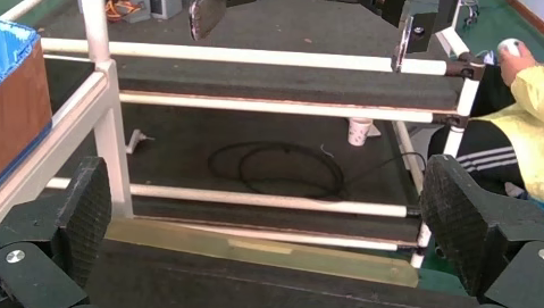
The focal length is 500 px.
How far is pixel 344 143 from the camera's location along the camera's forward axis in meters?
1.689

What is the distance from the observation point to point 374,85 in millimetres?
1090

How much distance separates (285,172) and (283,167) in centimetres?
2.5

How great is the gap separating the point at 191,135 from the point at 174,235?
104.7 cm

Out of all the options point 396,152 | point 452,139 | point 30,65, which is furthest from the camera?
point 396,152

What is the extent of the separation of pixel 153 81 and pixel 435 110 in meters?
0.620

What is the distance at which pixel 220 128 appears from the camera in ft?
5.579

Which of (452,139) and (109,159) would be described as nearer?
(109,159)

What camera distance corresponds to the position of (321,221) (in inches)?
55.58

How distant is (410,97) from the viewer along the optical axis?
1.074 metres

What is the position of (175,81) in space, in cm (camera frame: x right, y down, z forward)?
(-21.9, -16.4, 110.1)

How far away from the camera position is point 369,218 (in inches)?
56.46

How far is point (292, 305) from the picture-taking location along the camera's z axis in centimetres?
56.1

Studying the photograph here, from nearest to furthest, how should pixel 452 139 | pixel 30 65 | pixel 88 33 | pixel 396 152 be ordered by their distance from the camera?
pixel 30 65 < pixel 88 33 < pixel 452 139 < pixel 396 152

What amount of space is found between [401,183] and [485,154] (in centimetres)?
34.1

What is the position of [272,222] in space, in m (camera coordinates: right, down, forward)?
(-0.003, 0.190, 1.387)

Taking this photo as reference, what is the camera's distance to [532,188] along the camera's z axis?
1.274 meters

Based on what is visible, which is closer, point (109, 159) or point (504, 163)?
point (109, 159)

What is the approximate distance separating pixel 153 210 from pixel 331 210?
504 mm

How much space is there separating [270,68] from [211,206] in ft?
1.569

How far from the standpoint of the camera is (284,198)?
143.1 centimetres

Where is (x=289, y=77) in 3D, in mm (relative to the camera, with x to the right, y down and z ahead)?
(36, -170, 1109)

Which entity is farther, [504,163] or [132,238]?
[504,163]
